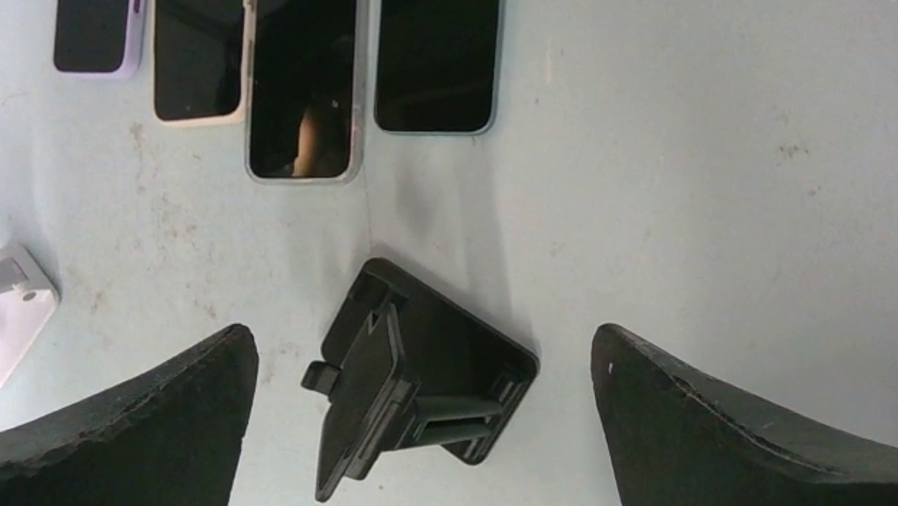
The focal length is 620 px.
Q: quick check: the white stand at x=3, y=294 left or right of the tool tip
A: left
Q: By how much should the gripper move forward to bring its tips level with the white stand?
A: roughly 19.0 centimeters
